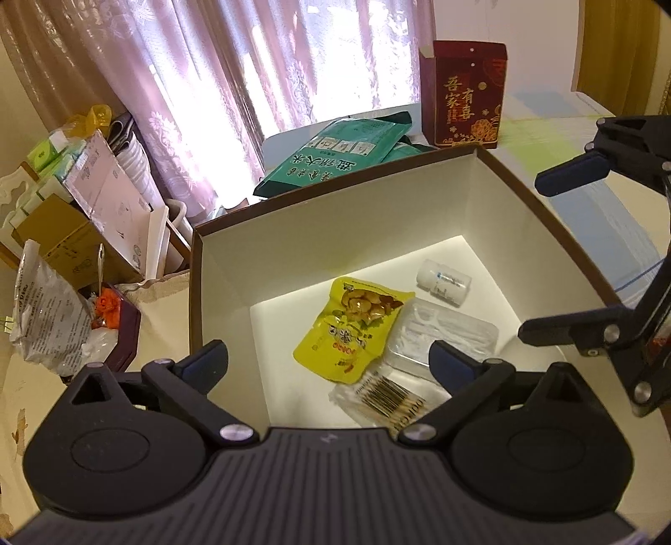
What distance separates the spot at [372, 201] from the camera? (in cm) Use a full sentence. Answer: Relative to the camera, the spot at [372, 201] sits at a depth of 24.7 cm.
Less than 10 cm between the lens and the spot at [240, 333]? (Y/N) Answer: N.
i need the depth for the spot at [162, 219]
(in cm) Use a full sentence. Answer: Seen from the camera, the spot at [162, 219] lies at a depth of 102.8 cm.
Give me the difference in range between the spot at [165, 190] and the spot at [445, 45], the first being farther. (in cm) Use a full sentence. Answer: How much farther the spot at [165, 190] is than the spot at [445, 45] from the camera: 108.9 cm.
From where the camera is, is the spot at [231, 44] the more distant one compared to the spot at [281, 350]? (Y/N) Answer: Y.
For the log: distance between the spot at [281, 350] and the spot at [231, 44]? (in cm) Use a full sentence. Answer: The direct distance between the spot at [281, 350] and the spot at [231, 44] works out to 122.1 cm.
